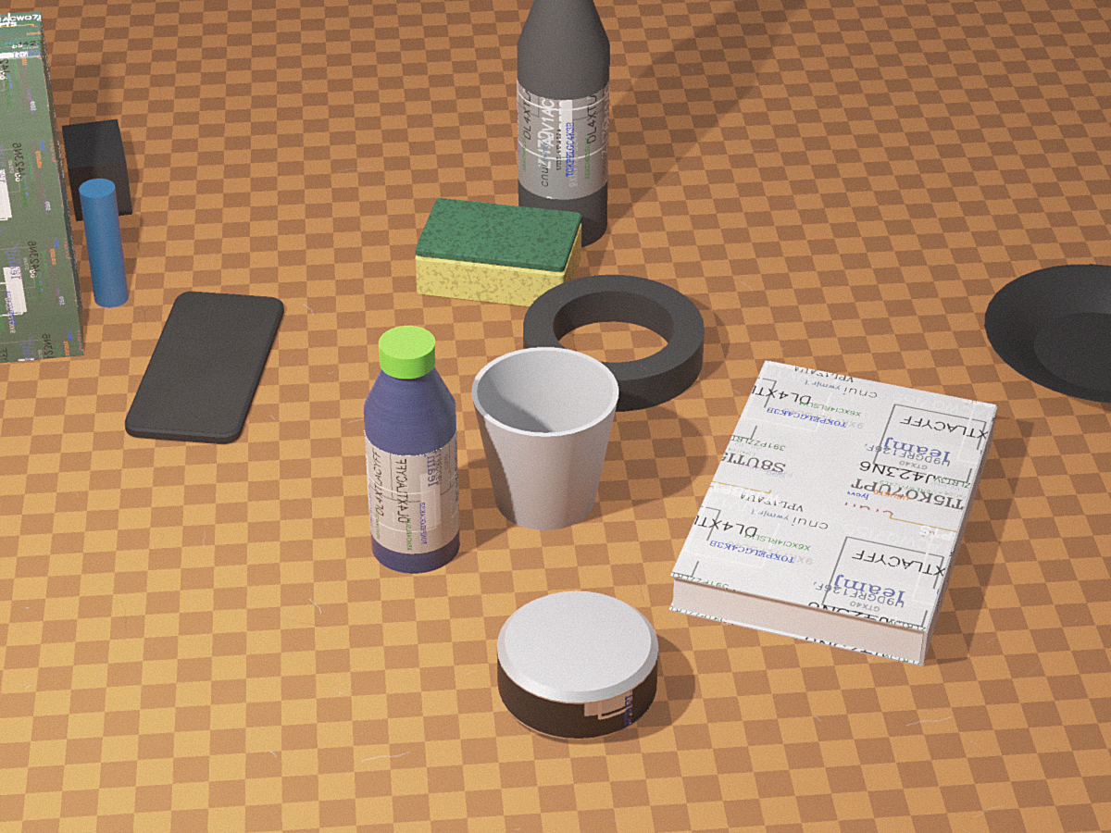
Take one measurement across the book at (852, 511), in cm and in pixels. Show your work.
True span ≈ 14.5 cm
Edges: (712, 481), (962, 536)
Span in the image = √((962 − 712)² + (536 − 481)²) = 256 px
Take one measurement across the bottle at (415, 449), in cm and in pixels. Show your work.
True span ≈ 5.0 cm
Edges: (366, 452), (457, 447)
Span in the image = √((457 − 366)² + (452 − 447)²) = 91 px
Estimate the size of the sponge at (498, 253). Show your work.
True span ≈ 10.6 cm
Edges: (417, 244), (579, 262)
Span in the image = √((579 − 417)² + (262 − 244)²) = 163 px
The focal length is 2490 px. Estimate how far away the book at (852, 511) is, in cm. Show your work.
Distance from the camera = focal length × true span ÷ span in the image = 2490 × 14.5 ÷ 256 = 141.0 cm
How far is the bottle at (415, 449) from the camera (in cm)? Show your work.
Distance from the camera = focal length × true span ÷ span in the image = 2490 × 5.0 ÷ 91 = 136.8 cm
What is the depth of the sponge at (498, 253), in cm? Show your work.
Distance from the camera = focal length × true span ÷ span in the image = 2490 × 10.6 ÷ 163 = 161.9 cm
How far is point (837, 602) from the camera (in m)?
1.34
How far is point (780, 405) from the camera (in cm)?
148.1
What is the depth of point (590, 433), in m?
1.38
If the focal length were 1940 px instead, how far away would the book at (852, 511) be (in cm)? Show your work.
Distance from the camera = focal length × true span ÷ span in the image = 1940 × 14.5 ÷ 256 = 109.9 cm
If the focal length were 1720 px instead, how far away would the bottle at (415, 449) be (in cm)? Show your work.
Distance from the camera = focal length × true span ÷ span in the image = 1720 × 5.0 ÷ 91 = 94.5 cm
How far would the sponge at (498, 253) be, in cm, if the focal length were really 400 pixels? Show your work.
Distance from the camera = focal length × true span ÷ span in the image = 400 × 10.6 ÷ 163 = 26.0 cm
